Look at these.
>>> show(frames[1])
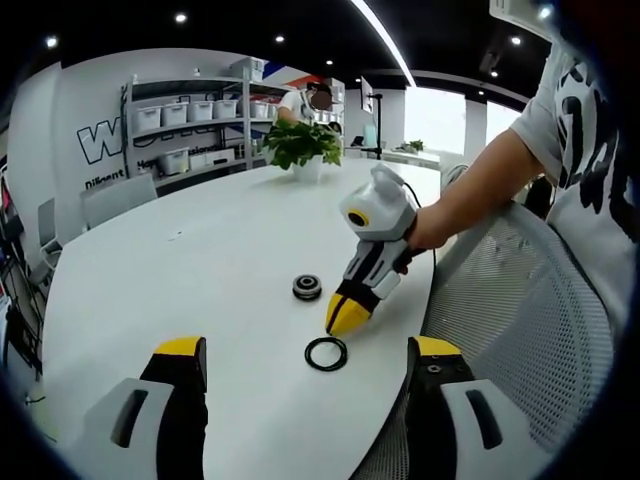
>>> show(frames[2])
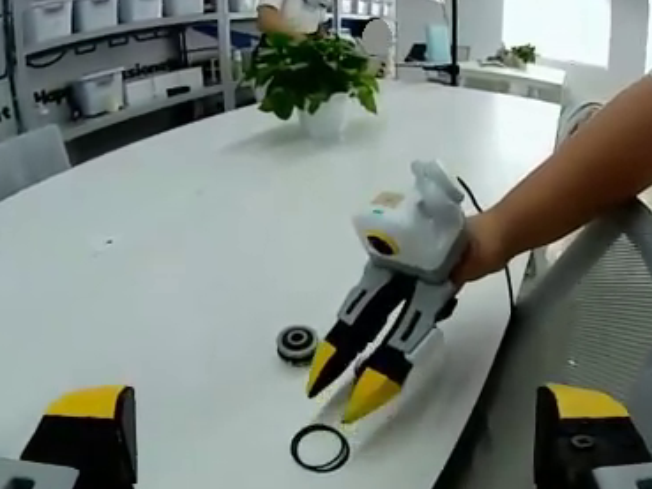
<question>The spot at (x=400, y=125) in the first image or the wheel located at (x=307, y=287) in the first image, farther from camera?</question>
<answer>the spot at (x=400, y=125) in the first image</answer>
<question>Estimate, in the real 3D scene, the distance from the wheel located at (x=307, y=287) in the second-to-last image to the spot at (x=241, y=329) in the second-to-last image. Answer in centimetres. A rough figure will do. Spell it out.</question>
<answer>eleven centimetres</answer>
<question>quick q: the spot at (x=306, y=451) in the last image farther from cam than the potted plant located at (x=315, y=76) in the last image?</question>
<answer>no</answer>
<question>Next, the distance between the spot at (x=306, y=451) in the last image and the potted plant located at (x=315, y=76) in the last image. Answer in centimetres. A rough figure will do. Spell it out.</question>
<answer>eighty-four centimetres</answer>
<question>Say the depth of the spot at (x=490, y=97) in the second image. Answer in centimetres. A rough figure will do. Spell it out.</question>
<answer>one hundred fifty-six centimetres</answer>
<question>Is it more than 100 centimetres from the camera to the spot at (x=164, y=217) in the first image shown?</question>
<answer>no</answer>
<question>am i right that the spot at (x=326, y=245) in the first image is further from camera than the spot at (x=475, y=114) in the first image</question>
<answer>no</answer>
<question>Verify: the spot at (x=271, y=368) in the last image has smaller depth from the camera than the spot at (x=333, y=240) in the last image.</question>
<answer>yes</answer>
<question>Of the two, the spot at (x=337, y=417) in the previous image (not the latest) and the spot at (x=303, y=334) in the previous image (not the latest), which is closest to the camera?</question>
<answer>the spot at (x=337, y=417) in the previous image (not the latest)</answer>
